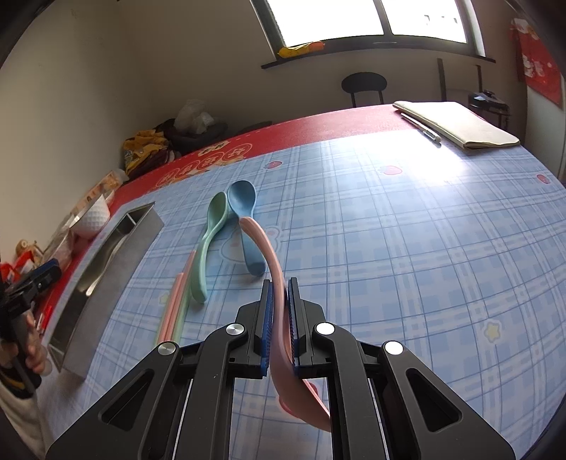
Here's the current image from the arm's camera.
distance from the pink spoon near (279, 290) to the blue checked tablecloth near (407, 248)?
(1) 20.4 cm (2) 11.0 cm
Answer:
2
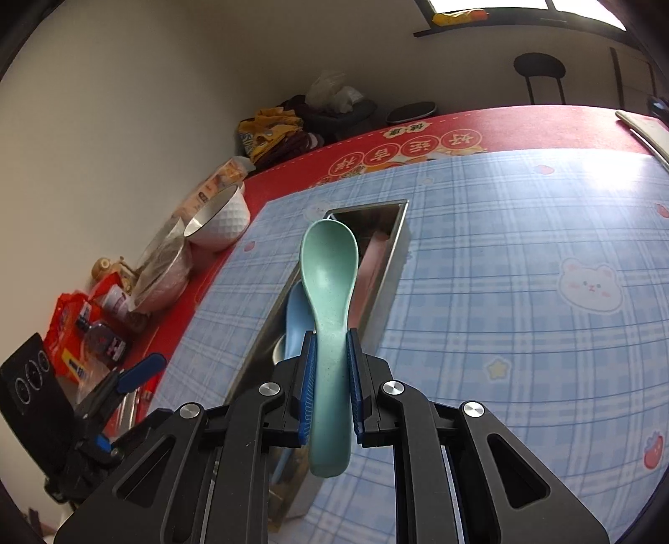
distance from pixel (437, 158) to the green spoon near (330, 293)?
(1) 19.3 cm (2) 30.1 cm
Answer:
2
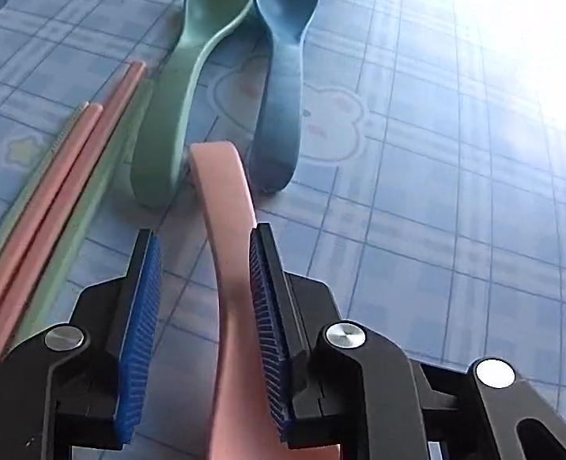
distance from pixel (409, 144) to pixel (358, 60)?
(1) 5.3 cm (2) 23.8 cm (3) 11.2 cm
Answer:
1
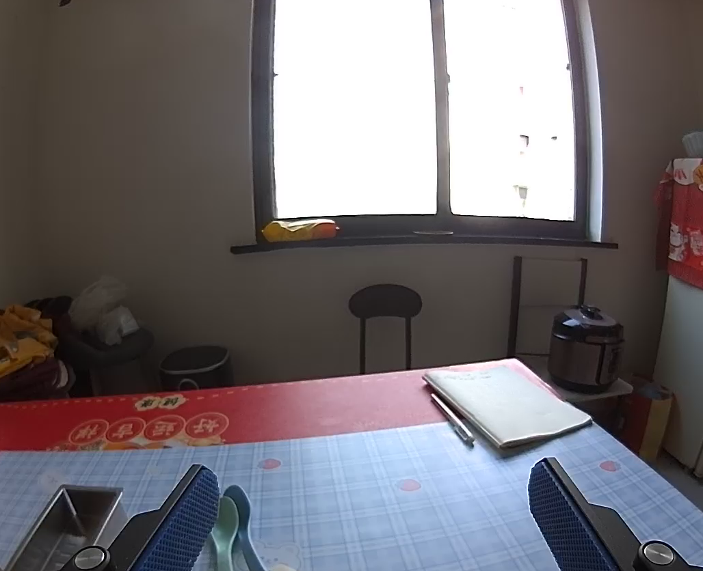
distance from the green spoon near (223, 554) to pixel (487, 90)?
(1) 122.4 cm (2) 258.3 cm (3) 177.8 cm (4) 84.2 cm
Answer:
3
